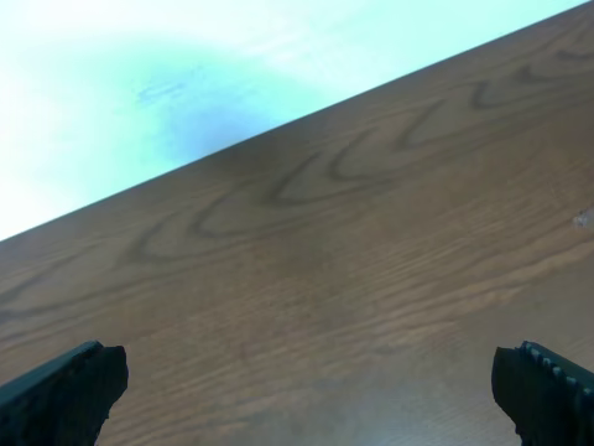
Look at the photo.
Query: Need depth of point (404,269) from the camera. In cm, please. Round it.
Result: ~51 centimetres.
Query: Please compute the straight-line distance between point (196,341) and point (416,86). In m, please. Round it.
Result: ~0.48 metres.
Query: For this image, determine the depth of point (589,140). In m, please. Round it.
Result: ~0.54 metres.
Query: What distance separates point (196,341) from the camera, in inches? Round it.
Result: ~20 inches.
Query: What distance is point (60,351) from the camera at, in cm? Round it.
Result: ~51 centimetres.
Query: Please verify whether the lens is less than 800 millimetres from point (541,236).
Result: Yes.
